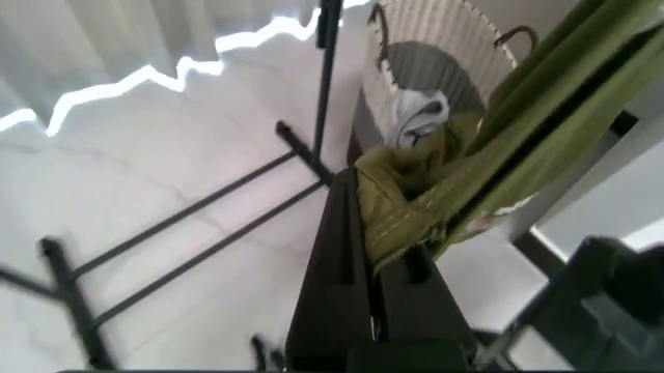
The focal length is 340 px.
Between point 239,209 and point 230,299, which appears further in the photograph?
point 239,209

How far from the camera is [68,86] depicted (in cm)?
105.6

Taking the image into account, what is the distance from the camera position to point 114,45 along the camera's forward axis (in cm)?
105.4

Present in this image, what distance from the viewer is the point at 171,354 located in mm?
764

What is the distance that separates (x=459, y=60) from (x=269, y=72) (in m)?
0.698

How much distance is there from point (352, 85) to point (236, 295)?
0.867 metres

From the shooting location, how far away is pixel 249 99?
1.205m

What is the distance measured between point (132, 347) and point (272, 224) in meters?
0.438

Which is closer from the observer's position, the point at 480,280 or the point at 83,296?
the point at 83,296

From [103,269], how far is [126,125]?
48.1cm

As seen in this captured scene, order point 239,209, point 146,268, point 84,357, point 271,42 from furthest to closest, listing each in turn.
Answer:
1. point 271,42
2. point 239,209
3. point 146,268
4. point 84,357

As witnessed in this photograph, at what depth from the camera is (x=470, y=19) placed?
85.7cm

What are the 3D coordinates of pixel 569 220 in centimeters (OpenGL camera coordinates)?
(58.4, -8.1, -82.4)

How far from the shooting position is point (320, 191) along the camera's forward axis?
1.029 meters

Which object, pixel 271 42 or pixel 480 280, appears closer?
pixel 480 280

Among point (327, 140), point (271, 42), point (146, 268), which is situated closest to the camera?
point (146, 268)

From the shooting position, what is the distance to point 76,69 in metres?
1.038

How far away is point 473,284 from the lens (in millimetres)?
928

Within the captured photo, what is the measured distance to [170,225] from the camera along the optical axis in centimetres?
92.5

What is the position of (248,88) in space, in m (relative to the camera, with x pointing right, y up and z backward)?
(-0.304, 0.363, -1.232)

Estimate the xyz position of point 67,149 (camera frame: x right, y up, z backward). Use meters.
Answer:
(-0.800, 0.114, -1.009)

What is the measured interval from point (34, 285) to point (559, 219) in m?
1.188

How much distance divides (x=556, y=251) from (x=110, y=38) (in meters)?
1.446
